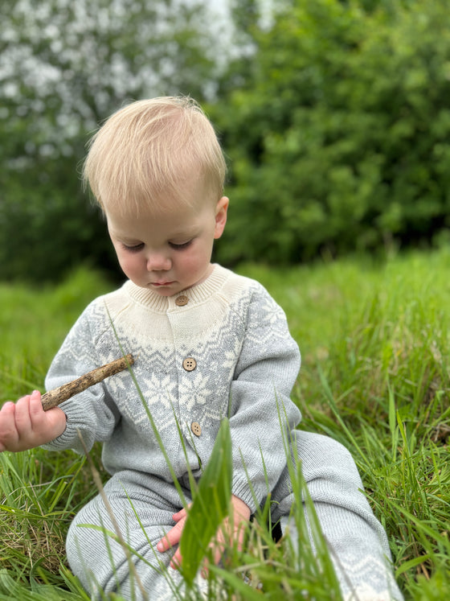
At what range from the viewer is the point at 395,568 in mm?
1286

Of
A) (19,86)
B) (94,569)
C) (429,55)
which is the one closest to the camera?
(94,569)

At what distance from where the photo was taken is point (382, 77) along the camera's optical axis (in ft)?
18.5

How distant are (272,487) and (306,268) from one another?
457cm

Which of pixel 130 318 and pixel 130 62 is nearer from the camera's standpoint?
pixel 130 318

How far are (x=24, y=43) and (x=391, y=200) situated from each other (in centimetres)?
839

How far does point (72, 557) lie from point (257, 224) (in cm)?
624

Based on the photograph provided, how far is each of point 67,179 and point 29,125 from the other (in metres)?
1.20

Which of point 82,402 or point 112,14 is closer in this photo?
point 82,402

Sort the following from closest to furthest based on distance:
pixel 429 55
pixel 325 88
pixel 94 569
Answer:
pixel 94 569
pixel 429 55
pixel 325 88

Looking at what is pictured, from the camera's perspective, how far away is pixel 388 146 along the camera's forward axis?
590 cm

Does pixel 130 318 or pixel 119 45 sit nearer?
pixel 130 318

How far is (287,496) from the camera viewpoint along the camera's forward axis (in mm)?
1506

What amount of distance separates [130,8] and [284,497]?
11861 mm

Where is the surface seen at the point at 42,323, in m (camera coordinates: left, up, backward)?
(2.17, -0.28, -6.83)

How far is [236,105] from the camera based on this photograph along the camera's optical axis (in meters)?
7.97

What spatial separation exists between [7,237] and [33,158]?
1858 mm

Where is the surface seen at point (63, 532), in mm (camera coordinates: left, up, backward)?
(443, -637, -1578)

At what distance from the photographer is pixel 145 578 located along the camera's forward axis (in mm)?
1279

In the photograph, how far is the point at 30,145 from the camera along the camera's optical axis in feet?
35.9

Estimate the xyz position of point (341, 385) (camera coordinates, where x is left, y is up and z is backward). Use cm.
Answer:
(-42, -31, -205)

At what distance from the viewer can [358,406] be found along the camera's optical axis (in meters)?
2.02

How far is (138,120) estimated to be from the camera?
149 centimetres
